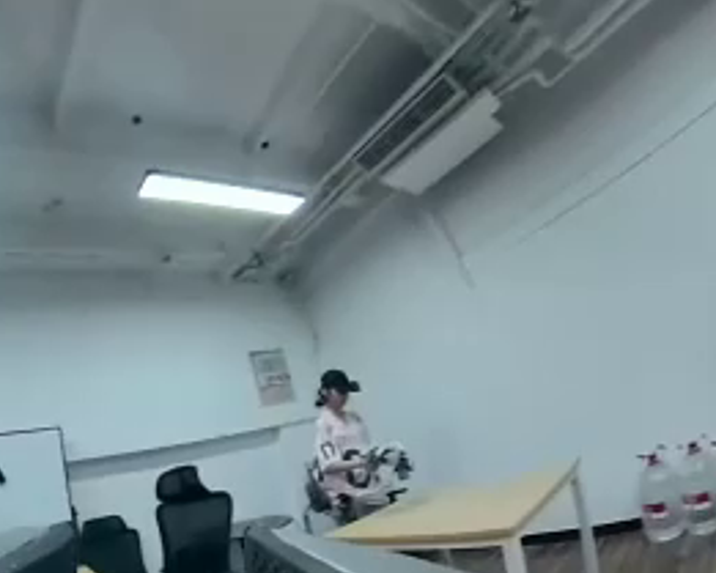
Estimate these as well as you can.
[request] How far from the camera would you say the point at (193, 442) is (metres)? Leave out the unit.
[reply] 3.23
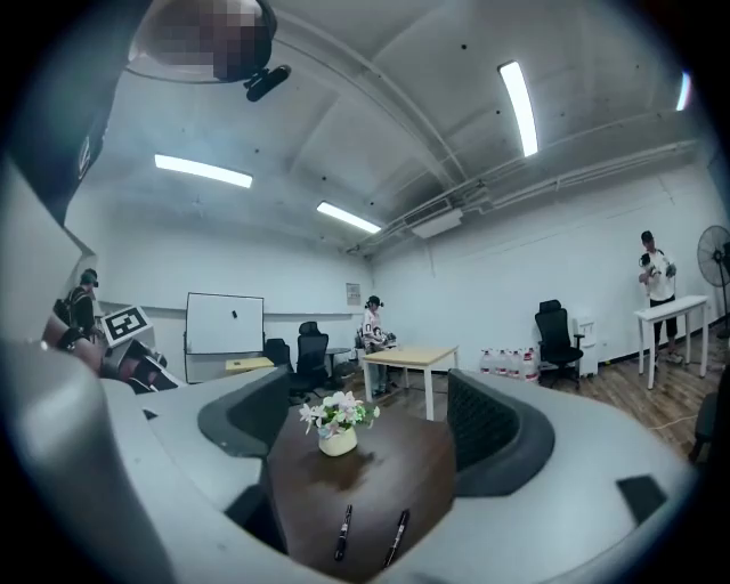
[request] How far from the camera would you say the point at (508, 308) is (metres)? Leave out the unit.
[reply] 2.43
